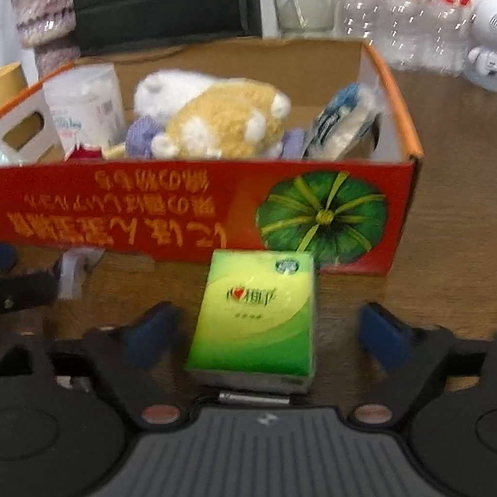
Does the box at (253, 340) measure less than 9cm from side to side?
Yes
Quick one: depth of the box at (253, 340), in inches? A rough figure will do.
Roughly 5in
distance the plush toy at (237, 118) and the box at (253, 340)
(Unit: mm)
Roughly 116mm
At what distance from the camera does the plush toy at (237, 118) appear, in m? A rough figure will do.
Roughly 0.19m
